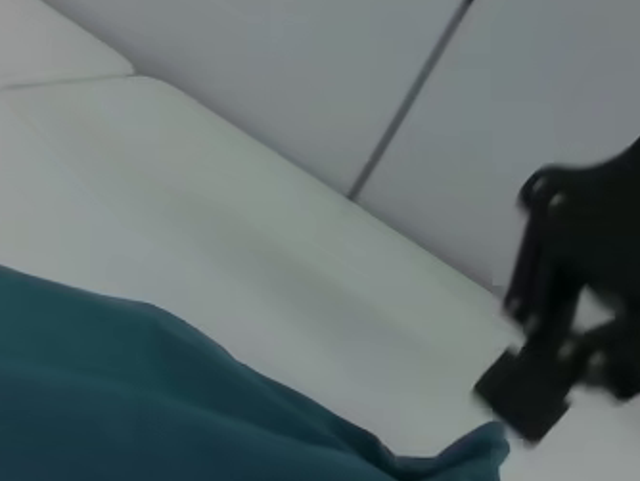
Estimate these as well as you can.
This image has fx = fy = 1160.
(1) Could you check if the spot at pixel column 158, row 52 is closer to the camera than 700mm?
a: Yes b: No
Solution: b
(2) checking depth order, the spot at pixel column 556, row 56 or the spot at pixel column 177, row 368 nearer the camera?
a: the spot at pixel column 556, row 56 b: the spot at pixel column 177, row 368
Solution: b
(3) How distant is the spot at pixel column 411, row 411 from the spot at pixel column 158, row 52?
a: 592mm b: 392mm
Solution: b
